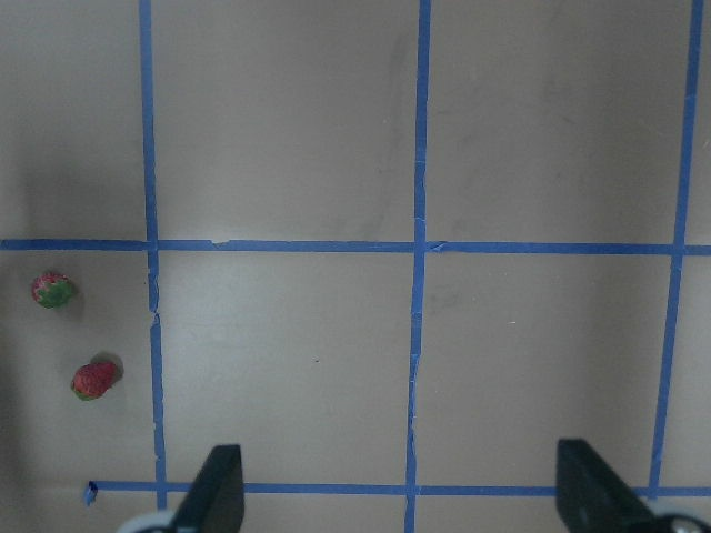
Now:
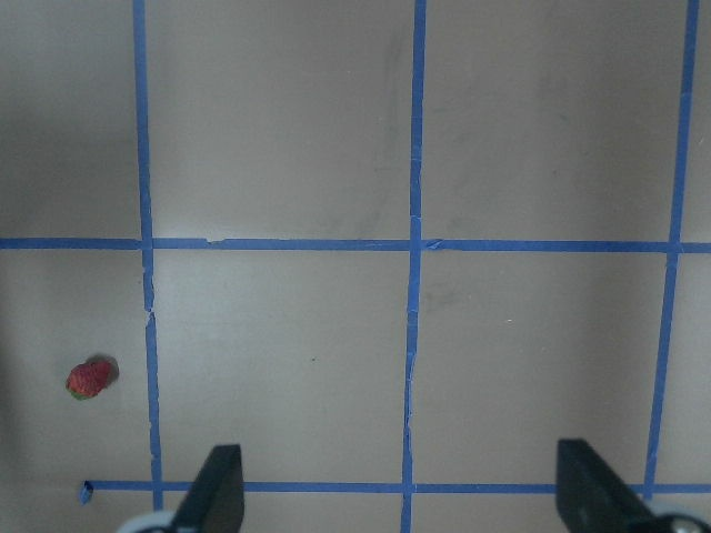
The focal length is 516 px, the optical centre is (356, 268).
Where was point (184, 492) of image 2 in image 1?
[186, 492]
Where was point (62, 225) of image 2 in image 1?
[68, 227]
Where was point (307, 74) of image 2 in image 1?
[311, 77]
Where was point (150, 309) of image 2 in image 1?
[155, 310]
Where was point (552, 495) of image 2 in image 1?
[553, 497]
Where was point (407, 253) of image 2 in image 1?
[411, 255]
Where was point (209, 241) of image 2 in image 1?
[214, 243]
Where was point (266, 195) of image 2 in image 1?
[270, 197]
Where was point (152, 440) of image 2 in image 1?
[157, 441]
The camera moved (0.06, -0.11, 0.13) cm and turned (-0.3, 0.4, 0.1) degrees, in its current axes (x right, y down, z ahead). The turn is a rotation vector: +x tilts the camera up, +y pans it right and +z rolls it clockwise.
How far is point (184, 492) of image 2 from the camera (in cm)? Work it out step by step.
In image 1: (186, 492)
Lens distortion: small
Corrected for the turn = (186, 492) rotated by (0.3, -0.4, -0.1) degrees = (183, 490)
Disparity in y = 490 - 492 = -2 px, too small to triangulate
Estimated depth ≈ 50.1 cm
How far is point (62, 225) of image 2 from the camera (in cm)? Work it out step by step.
In image 1: (68, 227)
Lens distortion: small
Corrected for the turn = (68, 227) rotated by (0.3, -0.4, -0.1) degrees = (63, 225)
Disparity in x = 63 - 62 = 1 px, too small to triangulate
Estimated depth ≈ 46.8 cm
